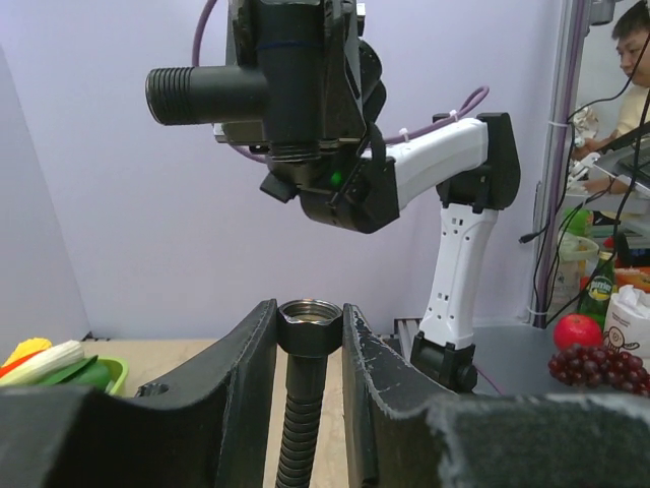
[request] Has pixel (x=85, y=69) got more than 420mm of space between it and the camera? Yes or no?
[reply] yes
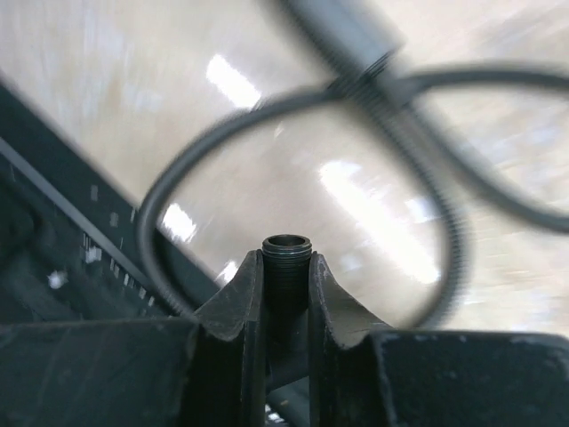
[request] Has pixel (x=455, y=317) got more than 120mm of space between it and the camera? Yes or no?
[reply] yes
